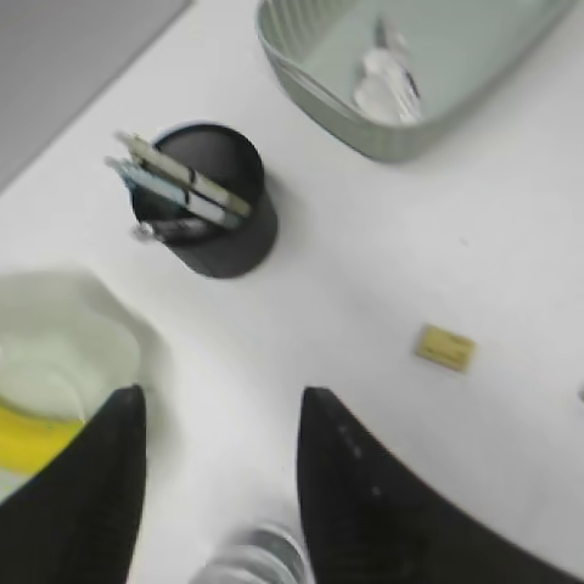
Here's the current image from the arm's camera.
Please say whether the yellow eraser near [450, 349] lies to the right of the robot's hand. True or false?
True.
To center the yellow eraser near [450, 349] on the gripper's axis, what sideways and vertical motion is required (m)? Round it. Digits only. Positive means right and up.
[0.16, -0.12]
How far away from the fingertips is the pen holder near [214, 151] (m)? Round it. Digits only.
0.27
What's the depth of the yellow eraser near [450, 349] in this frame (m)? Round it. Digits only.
0.39
